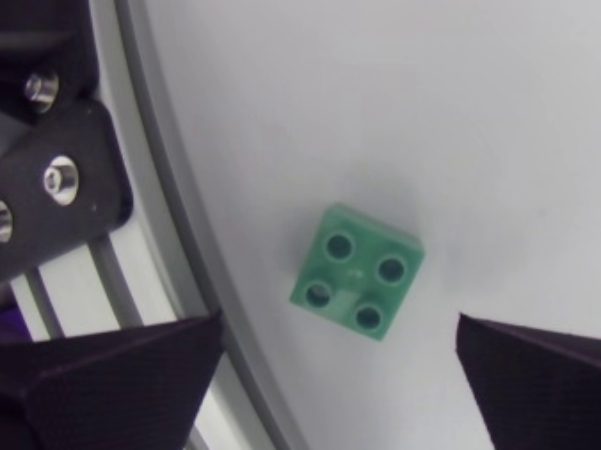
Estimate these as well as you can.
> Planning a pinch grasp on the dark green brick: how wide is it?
0.031 m.
